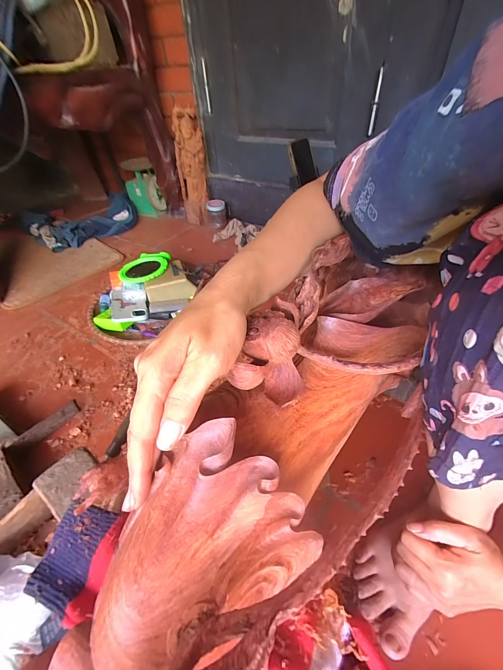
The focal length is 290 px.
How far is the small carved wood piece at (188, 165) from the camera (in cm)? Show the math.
Edges: (184, 107), (199, 224)
Physical size ≈ 45.3 cm
Size in pixels = √((199 − 184)² + (224 − 107)²) = 118 px
Depth = focal length × physical size / size in pixels = 290 × 45.3 / 118 = 111.3 cm
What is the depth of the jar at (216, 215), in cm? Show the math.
Edges: (216, 199), (216, 228)
Physical size ≈ 11.8 cm
Size in pixels = 228 − 199 = 29 px
Depth = focal length × physical size / size in pixels = 290 × 11.8 / 29 = 118.0 cm
